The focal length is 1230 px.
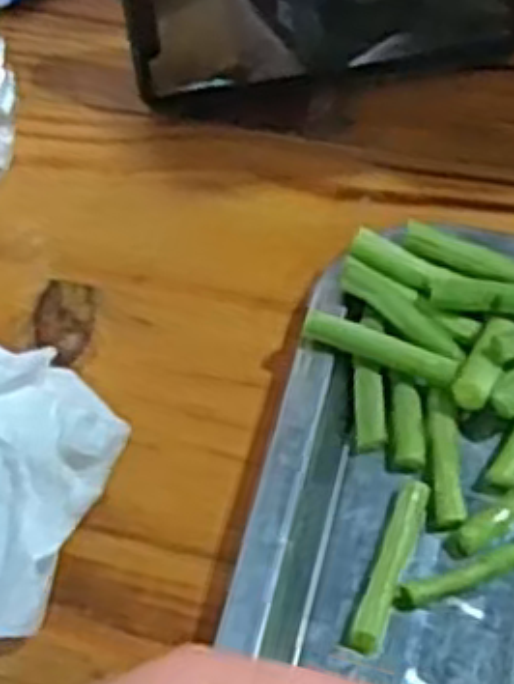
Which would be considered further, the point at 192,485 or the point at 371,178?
the point at 371,178

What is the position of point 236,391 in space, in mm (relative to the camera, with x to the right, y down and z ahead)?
(-6, 15, 391)

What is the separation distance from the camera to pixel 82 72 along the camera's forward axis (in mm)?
460

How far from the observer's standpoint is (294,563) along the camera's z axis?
1.147ft

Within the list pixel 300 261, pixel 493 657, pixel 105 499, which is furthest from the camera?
pixel 300 261

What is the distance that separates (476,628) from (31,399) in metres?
0.144

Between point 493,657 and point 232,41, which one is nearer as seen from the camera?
point 493,657

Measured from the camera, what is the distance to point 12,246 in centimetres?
42.7

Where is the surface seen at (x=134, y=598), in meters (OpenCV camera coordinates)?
(-0.035, 0.072, 0.359)

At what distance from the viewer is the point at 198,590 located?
359 mm

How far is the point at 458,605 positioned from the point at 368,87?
195mm

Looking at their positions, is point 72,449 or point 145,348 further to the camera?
point 145,348

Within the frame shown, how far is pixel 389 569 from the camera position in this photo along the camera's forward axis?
0.349 metres

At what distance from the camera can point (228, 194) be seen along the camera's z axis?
0.428m

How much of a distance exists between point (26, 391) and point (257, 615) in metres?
0.097

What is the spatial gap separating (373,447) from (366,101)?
0.457 ft

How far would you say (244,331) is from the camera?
0.401 m

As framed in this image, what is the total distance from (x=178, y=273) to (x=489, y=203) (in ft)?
0.364

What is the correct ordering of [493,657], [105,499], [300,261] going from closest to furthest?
[493,657], [105,499], [300,261]

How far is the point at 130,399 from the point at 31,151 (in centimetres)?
10.8

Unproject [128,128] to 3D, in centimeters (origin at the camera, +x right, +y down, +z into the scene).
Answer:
(-4.7, -7.9, 44.9)

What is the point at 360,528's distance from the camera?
36.3 cm

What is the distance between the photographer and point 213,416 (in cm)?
38.8
